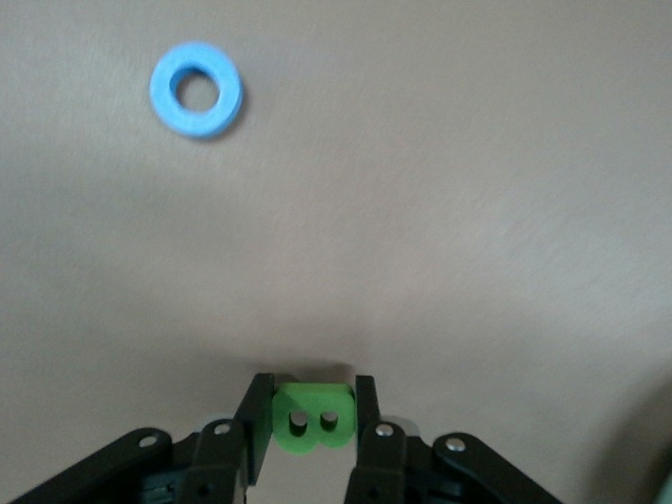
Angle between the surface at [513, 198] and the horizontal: 0 deg
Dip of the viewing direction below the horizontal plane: 86 deg
